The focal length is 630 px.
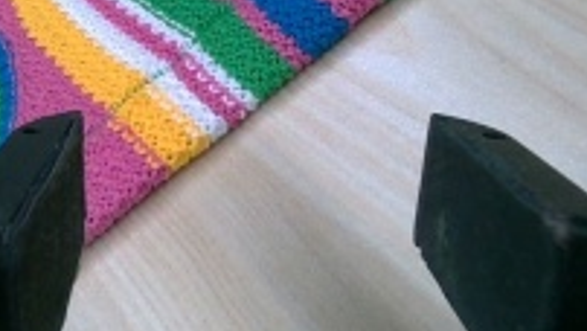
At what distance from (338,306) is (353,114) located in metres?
0.051

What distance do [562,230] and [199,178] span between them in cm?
11.4

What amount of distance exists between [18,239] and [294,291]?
3.80 inches

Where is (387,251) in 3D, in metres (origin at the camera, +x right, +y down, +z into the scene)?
(0.021, 0.020, 0.155)

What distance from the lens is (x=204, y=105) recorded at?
0.174 meters

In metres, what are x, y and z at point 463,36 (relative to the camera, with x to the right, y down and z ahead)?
(0.045, -0.035, 0.176)

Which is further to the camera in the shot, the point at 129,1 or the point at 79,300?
the point at 129,1

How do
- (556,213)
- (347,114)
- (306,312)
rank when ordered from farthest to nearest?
(347,114) → (306,312) → (556,213)

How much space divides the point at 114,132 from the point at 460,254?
0.111 metres

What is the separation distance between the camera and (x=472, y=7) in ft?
0.587

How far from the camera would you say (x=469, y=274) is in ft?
0.305

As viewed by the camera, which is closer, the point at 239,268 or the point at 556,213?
the point at 556,213

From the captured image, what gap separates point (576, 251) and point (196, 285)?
0.105 metres

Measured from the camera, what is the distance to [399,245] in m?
0.155

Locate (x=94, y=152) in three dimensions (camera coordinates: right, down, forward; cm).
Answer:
(-5.7, -0.4, 17.4)

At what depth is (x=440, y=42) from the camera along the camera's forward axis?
0.177m

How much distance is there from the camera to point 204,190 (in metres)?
0.172

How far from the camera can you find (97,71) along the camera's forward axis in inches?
7.36

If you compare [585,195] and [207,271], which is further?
[207,271]

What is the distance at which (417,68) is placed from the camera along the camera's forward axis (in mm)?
174

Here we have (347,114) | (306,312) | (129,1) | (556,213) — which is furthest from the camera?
(129,1)

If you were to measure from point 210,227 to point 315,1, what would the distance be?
2.73 inches

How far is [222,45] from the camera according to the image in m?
0.180
